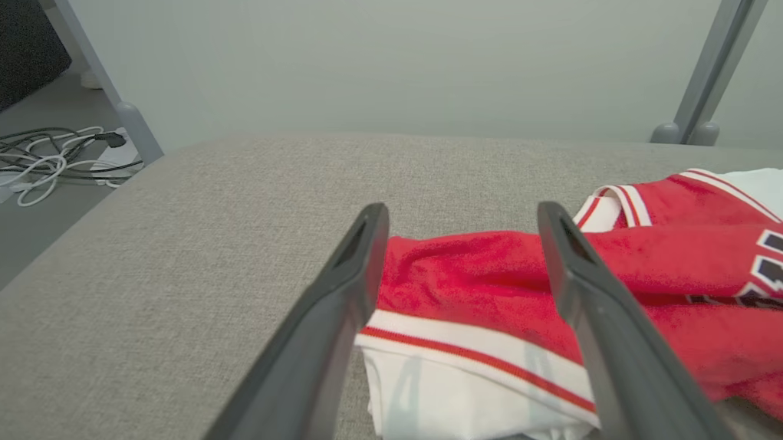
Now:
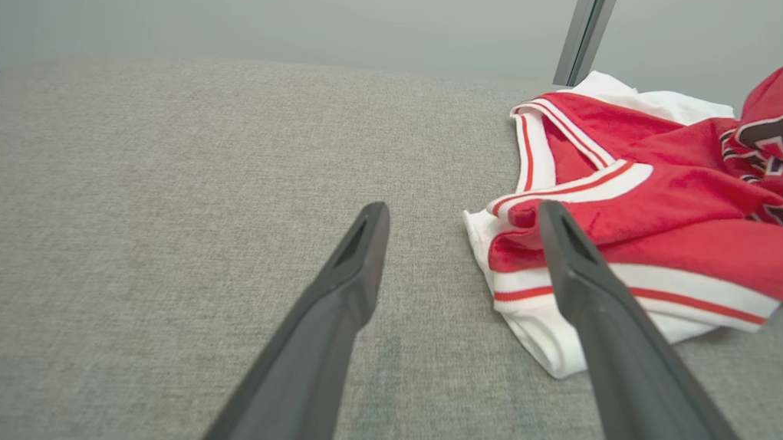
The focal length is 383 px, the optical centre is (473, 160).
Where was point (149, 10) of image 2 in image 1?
[276, 70]
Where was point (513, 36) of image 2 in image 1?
[631, 75]
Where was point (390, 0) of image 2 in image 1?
[502, 47]
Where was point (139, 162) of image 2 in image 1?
hidden
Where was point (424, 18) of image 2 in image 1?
[536, 62]
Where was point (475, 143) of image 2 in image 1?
hidden
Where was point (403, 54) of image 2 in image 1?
[512, 98]
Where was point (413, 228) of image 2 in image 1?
hidden
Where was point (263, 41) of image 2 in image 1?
[377, 93]
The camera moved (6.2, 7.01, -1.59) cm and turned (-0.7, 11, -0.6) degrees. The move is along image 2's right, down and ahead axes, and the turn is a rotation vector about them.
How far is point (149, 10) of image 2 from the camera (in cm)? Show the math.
In image 1: (276, 70)
Lens distortion: too large to triangulate
Depth ~ 54.3 cm
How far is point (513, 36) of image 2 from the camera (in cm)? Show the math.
In image 1: (631, 75)
Lens distortion: small
With the camera's turn undone = (631, 75) rotated by (0.7, -11, 0.6) degrees = (551, 76)
Shift in y = 76 - 36 = 40 px
Pixels from centre = 76 - 160 = -84 px
Depth = (focal length * move down - pixels from centre * move ahead) / shift = (383 * 7.01 - (-84) * (-1.59)) / 40 = (2684.83 - 133.56) / 40 = 2551.27 / 40 = 63.8 cm
